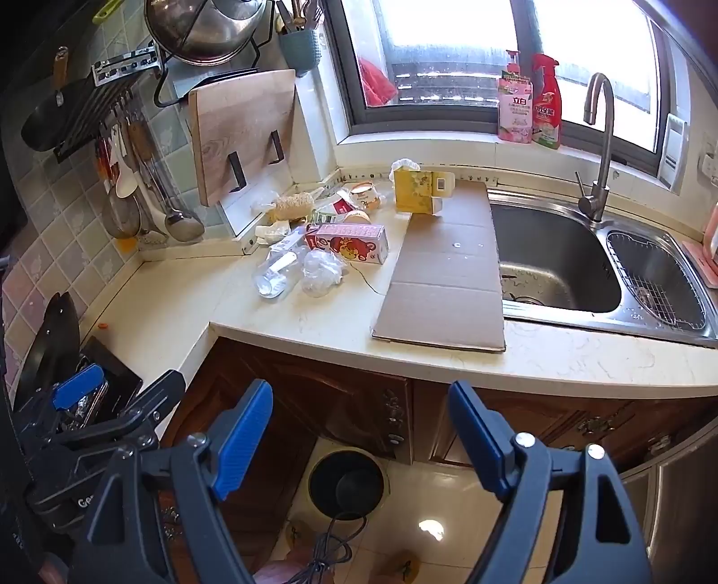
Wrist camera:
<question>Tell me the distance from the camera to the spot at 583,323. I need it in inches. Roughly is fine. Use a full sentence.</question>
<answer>The spot at 583,323 has a depth from the camera of 11 inches.</answer>
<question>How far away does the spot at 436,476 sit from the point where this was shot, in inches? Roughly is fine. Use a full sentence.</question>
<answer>Along the camera's viewing axis, the spot at 436,476 is 31 inches out.</answer>
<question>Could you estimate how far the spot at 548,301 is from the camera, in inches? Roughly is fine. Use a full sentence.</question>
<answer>The z-distance from the camera to the spot at 548,301 is 22 inches.</answer>
